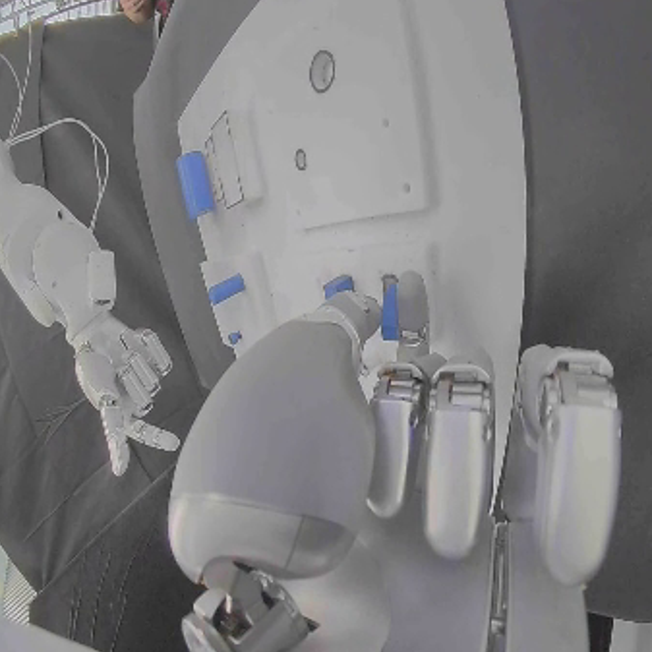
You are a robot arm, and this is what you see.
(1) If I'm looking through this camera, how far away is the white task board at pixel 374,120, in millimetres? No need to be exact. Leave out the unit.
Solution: 129
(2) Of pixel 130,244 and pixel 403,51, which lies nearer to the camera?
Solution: pixel 403,51
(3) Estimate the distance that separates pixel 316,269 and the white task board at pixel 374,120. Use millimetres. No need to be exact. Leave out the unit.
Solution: 98
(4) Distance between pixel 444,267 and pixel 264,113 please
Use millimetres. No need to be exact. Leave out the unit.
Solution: 174
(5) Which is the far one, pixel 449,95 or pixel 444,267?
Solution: pixel 444,267
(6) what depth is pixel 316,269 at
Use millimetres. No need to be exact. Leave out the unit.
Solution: 201
